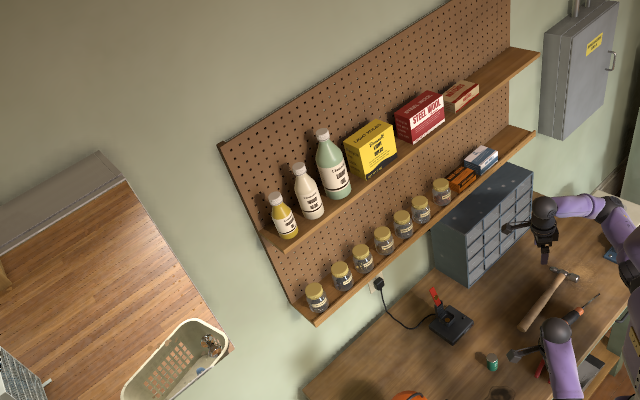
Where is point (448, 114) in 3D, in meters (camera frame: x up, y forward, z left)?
(0.258, 1.468, -0.388)

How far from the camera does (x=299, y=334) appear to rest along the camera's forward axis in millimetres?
1609

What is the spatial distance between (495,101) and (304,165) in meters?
0.937

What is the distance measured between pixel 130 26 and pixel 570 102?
170.4 centimetres

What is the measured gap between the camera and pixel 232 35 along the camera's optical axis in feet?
3.409

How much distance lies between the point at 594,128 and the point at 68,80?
8.148 ft

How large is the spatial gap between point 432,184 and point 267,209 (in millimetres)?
702

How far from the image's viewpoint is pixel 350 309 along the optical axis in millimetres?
1742

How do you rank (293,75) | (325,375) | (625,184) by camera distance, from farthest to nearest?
(625,184), (325,375), (293,75)

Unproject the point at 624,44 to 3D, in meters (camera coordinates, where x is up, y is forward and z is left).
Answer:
(0.744, 2.329, -1.458)

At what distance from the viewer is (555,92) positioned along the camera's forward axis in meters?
1.933

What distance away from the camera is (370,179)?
132.9cm

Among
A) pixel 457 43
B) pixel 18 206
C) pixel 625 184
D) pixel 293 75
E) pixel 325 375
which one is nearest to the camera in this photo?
pixel 18 206

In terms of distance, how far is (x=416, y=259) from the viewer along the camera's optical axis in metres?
1.895

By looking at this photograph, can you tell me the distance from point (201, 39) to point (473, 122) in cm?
107.6

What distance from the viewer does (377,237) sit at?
4.930 feet

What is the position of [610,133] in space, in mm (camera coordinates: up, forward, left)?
(366, 2678, -1599)

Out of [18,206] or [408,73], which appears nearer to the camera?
[18,206]

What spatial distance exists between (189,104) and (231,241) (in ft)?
1.272

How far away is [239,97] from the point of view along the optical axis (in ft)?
3.642

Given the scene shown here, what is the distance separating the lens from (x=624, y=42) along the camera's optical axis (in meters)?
2.320

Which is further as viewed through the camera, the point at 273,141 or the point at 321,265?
the point at 321,265
